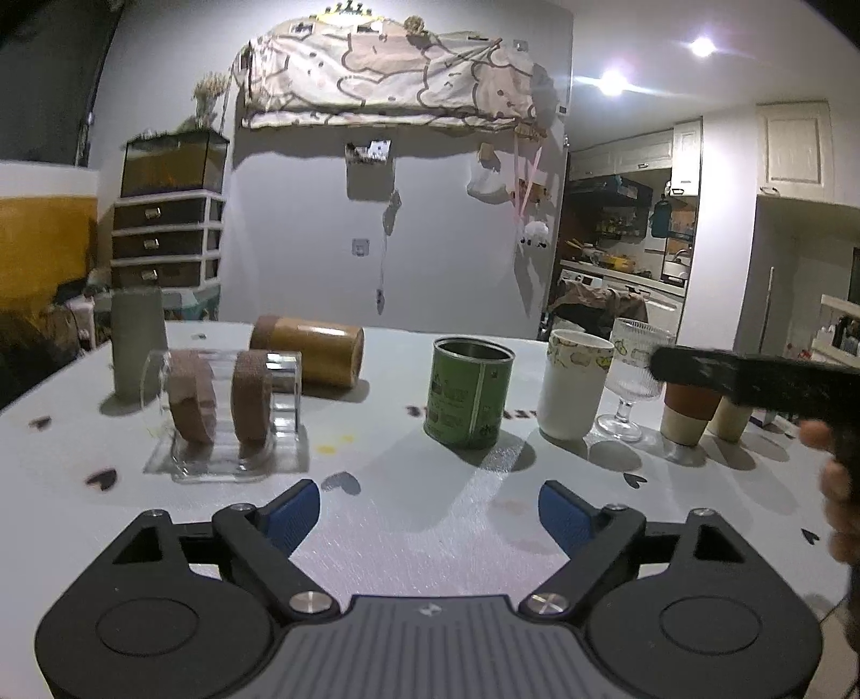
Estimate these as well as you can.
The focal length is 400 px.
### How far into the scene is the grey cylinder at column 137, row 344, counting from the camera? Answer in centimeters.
approx. 34 cm

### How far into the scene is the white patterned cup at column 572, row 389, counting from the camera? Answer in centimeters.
approx. 36 cm

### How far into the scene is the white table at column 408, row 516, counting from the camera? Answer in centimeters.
approx. 26 cm

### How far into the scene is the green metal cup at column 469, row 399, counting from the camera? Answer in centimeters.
approx. 34 cm

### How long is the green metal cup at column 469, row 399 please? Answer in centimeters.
approx. 11 cm

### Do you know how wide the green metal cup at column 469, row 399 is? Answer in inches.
approx. 3 in

